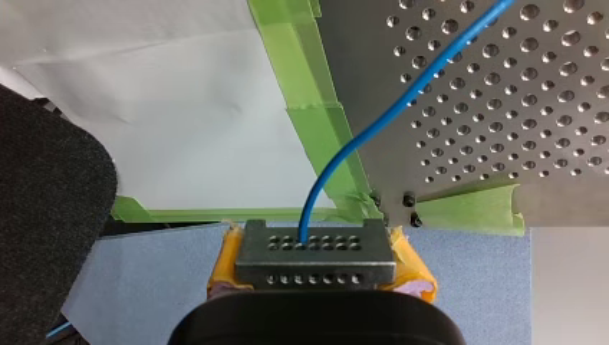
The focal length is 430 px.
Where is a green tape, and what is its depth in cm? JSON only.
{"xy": [476, 212], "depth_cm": 35.0}
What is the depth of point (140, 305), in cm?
60.8
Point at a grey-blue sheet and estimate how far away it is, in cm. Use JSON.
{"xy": [138, 288], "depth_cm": 58.8}
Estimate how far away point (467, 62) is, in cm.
26.0
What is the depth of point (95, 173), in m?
0.45
